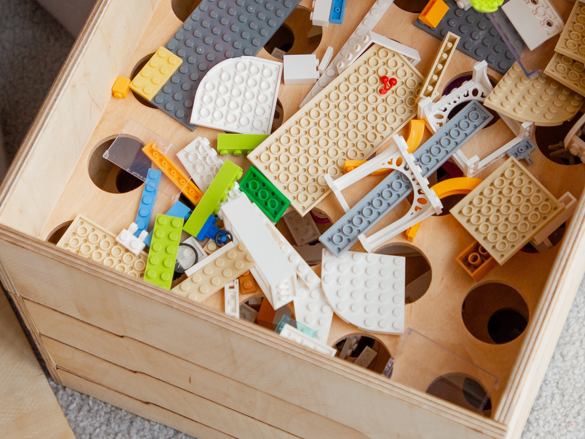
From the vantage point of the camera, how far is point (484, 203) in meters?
0.75

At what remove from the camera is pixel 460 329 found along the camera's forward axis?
2.44ft

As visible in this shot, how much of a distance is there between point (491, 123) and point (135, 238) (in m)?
0.27

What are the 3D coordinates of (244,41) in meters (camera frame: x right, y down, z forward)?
(-0.04, -0.13, 0.80)

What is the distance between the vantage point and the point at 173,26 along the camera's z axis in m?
0.82

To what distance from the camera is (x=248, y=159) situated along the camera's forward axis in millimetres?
769

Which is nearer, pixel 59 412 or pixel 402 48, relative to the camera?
pixel 402 48

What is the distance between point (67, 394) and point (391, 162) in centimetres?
38

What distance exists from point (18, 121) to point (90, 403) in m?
0.28

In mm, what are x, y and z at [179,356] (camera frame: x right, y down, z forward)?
(-78, 94, 740)

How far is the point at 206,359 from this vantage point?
28.3 inches

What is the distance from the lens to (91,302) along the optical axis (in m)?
0.71

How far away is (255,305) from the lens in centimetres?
76

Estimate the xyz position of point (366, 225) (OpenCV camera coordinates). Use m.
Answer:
(0.05, 0.00, 0.75)

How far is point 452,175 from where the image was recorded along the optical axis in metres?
0.78

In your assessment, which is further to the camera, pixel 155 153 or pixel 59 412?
pixel 59 412

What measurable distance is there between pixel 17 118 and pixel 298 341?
0.48 meters

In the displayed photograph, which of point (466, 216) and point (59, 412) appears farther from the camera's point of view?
point (59, 412)

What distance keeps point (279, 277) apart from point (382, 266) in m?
0.07

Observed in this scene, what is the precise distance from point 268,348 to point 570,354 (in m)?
0.41

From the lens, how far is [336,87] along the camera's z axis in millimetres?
773
